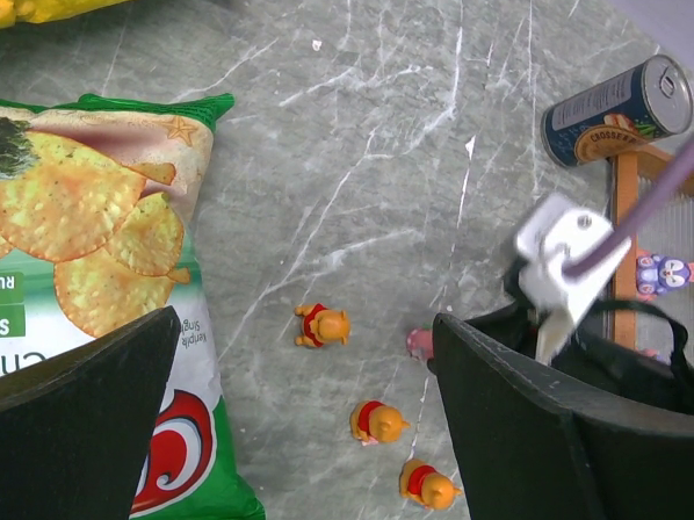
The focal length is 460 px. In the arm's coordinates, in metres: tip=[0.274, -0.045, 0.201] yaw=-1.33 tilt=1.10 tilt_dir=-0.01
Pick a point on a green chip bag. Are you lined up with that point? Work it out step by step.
Green chip bag: pixel (73, 196)
Going straight down, the gripper lands at: (214, 327)
Error right in the picture: about -0.077 m
Error up in the picture: about 0.060 m
Picture right, in the arm's axes = (cos(yaw), sin(yaw)) = (cos(-1.33), sin(-1.33)) = (0.238, -0.971)
Picture up, in the arm's axes = (-sin(yaw), cos(yaw)) = (0.971, 0.238)
Move = error right * picture right + error up * picture up = -0.077 * (0.238, -0.971) + 0.060 * (0.971, 0.238) = (0.040, 0.089) m
Target = tip + move = (0.274, -0.045) + (0.040, 0.089) = (0.314, 0.044) m
Distance to move = sqrt(0.040^2 + 0.089^2) = 0.098 m
Lined up (within 0.02 m)? 0.098 >= 0.02, so no
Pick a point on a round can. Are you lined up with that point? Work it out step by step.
Round can: pixel (641, 106)
Going straight down, the gripper lands at: (214, 327)
Error right in the picture: about 0.353 m
Error up in the picture: about 0.201 m
Picture right, in the arm's axes = (cos(yaw), sin(yaw)) = (cos(-1.33), sin(-1.33)) = (0.238, -0.971)
Picture up, in the arm's axes = (-sin(yaw), cos(yaw)) = (0.971, 0.238)
Move = error right * picture right + error up * picture up = 0.353 * (0.238, -0.971) + 0.201 * (0.971, 0.238) = (0.279, -0.295) m
Target = tip + move = (0.274, -0.045) + (0.279, -0.295) = (0.553, -0.340) m
Distance to move = sqrt(0.279^2 + (-0.295)^2) = 0.406 m
Lined up (within 0.02 m)? 0.406 >= 0.02, so no
